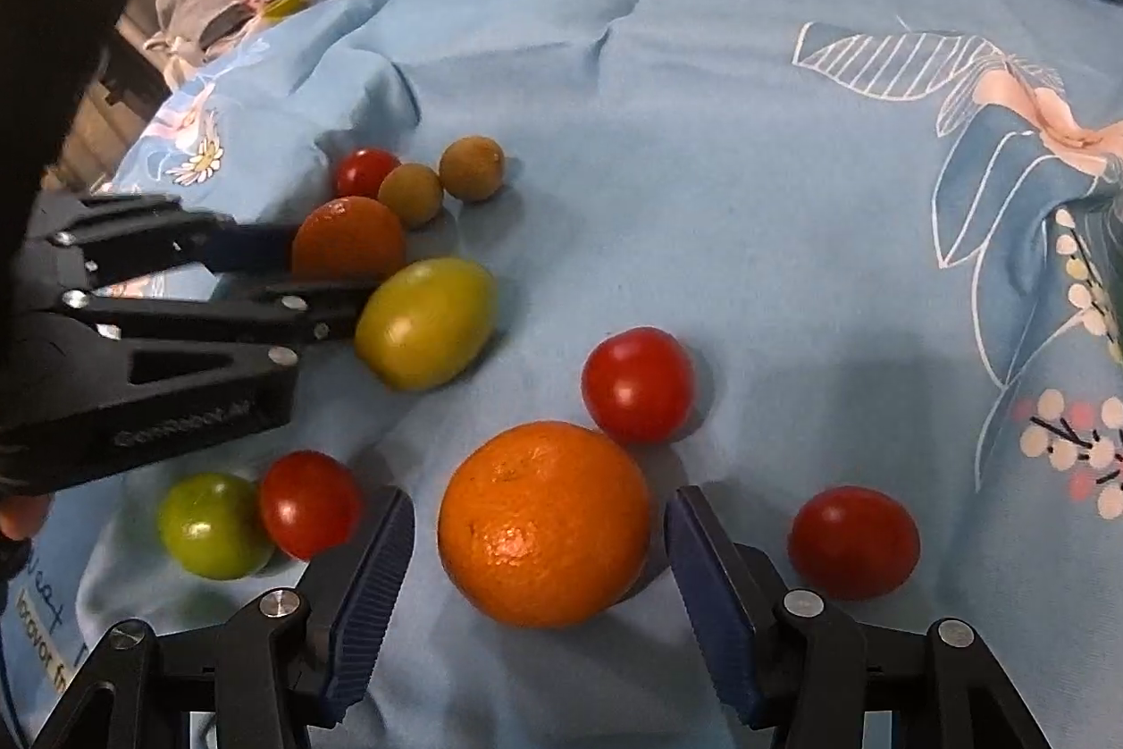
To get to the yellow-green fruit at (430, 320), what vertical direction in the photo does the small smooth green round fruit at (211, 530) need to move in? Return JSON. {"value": "up"}
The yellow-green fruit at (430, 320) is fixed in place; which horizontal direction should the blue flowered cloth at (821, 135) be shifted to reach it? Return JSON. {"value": "left"}
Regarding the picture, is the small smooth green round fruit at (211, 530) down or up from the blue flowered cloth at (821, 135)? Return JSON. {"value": "down"}
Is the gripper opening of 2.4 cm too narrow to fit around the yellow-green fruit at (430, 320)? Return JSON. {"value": true}
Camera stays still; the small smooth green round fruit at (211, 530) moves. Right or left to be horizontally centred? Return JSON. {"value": "right"}
